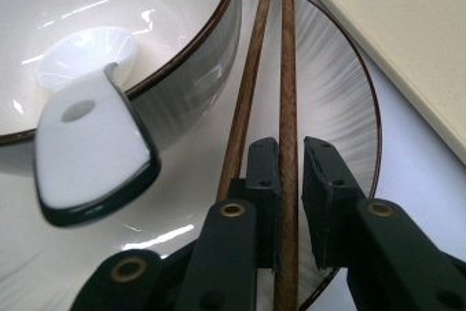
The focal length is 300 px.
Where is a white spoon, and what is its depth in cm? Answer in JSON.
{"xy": [96, 163], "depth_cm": 4.4}
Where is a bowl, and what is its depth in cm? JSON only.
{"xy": [101, 3], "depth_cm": 13.1}
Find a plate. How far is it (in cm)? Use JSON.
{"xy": [32, 259], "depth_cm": 11.5}
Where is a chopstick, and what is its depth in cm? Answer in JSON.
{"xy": [287, 275], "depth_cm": 7.7}
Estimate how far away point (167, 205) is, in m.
0.125
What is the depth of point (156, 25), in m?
0.139
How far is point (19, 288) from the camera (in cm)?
10.9
